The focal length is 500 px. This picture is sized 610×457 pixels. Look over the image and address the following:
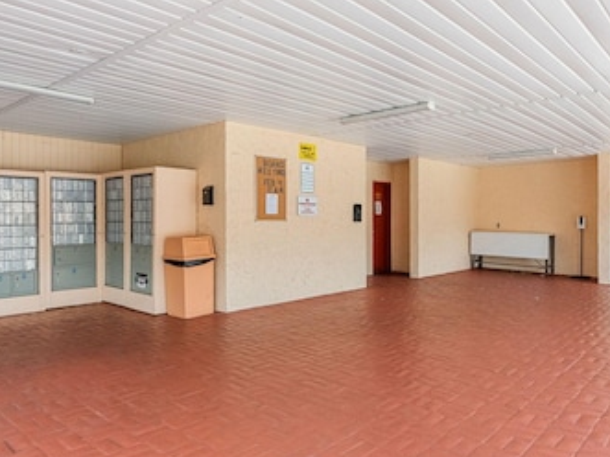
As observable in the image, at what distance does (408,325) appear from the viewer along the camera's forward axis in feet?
19.5

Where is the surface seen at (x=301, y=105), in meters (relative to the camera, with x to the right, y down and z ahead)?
(-0.04, -1.40, 5.71)

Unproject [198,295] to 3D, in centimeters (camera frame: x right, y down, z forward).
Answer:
(-137, 86, 649)

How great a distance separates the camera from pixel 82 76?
4.55 m

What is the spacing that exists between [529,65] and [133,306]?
5679mm

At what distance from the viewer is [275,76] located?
4578 mm

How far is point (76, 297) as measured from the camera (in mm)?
7300

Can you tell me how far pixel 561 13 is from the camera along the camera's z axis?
10.4ft

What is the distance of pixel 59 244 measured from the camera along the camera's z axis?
7079mm

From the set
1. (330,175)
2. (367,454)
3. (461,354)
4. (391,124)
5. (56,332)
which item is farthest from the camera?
(330,175)

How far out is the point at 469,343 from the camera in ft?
16.6

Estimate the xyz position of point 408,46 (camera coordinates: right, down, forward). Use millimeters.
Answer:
(790, -1385, 3792)

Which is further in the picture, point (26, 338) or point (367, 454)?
point (26, 338)

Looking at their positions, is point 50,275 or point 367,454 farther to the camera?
point 50,275

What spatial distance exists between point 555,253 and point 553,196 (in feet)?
4.19

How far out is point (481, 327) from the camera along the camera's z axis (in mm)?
5832

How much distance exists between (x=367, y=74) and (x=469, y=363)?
2.72 metres

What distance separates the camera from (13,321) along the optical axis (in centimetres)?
624

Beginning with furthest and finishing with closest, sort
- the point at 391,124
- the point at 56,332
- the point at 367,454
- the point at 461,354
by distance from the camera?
1. the point at 391,124
2. the point at 56,332
3. the point at 461,354
4. the point at 367,454

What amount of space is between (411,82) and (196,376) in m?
3.29

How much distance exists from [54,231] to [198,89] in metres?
3.47

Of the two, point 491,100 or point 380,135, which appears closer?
point 491,100

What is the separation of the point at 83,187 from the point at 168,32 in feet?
14.7
